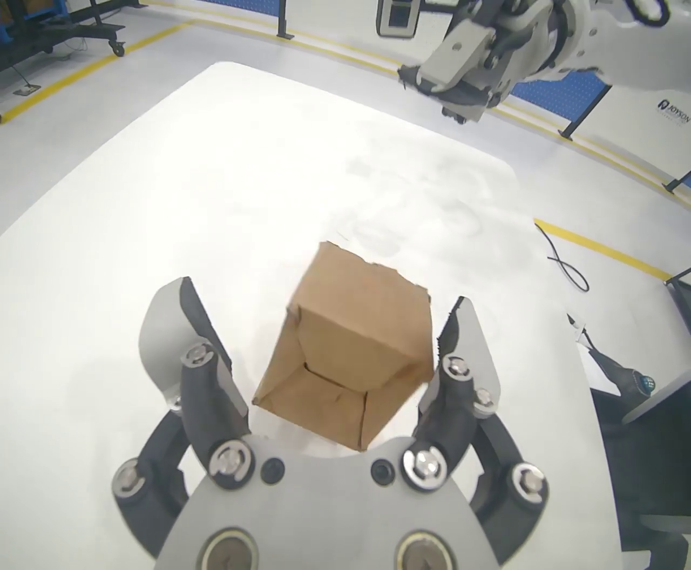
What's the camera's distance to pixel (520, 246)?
36.3 cm
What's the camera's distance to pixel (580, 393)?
25.6 cm
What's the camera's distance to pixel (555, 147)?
224.4 cm
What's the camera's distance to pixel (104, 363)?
17.1 cm
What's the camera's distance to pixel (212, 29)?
212.2 cm
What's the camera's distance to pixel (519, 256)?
34.9 cm
